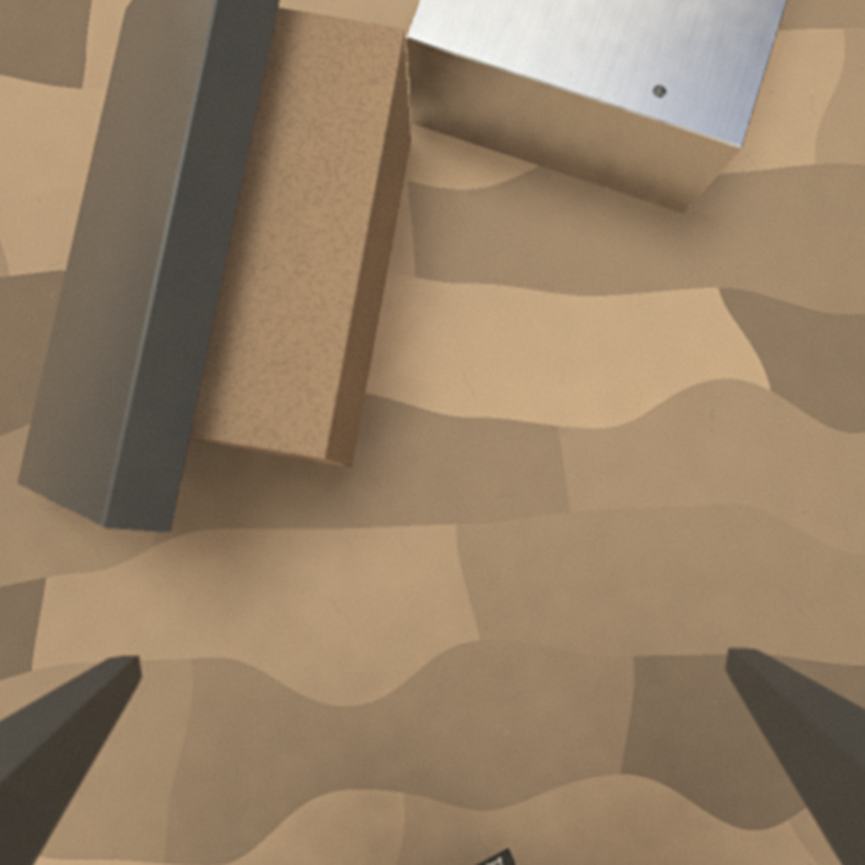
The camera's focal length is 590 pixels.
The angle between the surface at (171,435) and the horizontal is 46 deg.
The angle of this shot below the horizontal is 84 deg.
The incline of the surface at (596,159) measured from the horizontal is 90 deg.
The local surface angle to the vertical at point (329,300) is 90 deg.
